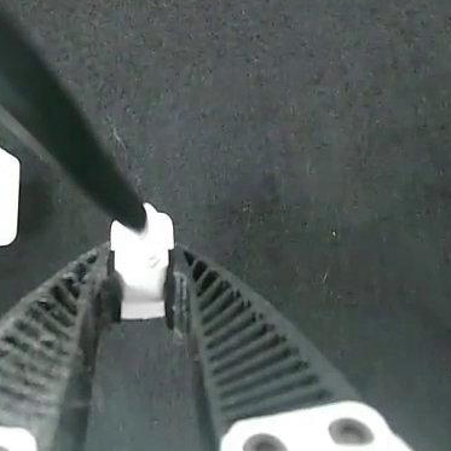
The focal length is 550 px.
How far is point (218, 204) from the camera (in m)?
0.187
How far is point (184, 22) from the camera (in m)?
0.205
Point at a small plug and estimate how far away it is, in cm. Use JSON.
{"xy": [140, 242], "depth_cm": 12.1}
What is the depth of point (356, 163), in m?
0.193
